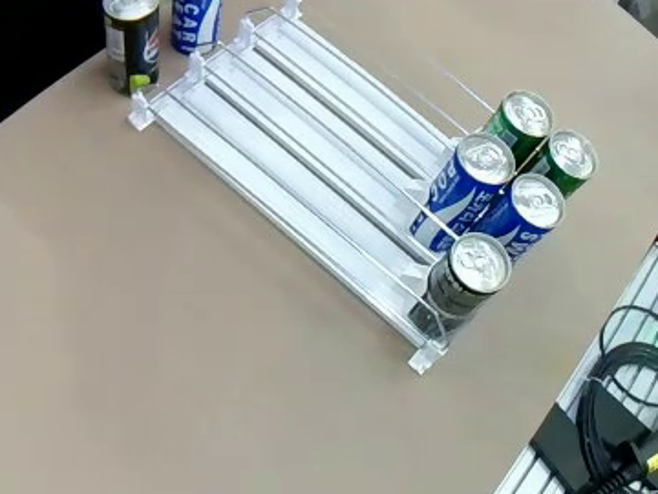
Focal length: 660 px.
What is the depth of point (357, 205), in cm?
64.0
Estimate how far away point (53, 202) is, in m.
0.561
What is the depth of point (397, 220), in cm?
64.6
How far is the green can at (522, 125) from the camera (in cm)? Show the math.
Actual span ~ 5.0 cm
Opposite edges: (501, 104), (541, 144)
Span in pixels = sqrt((541 - 501)**2 + (144 - 104)**2) = 57 px
Distance = focal length * actual span / span in pixels = 660 * 5.0 / 57 = 57.9 cm
